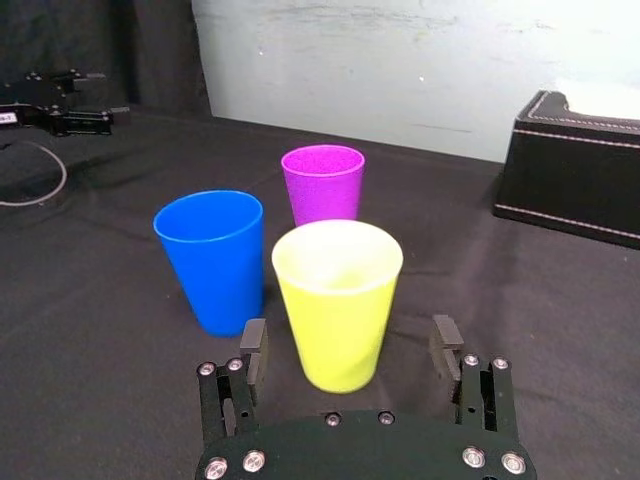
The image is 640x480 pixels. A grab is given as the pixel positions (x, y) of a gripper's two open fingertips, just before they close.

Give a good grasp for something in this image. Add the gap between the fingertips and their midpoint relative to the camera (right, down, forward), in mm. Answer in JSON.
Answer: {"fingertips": [[257, 298], [418, 297]], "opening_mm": 85, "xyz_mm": [7, 27, 208]}

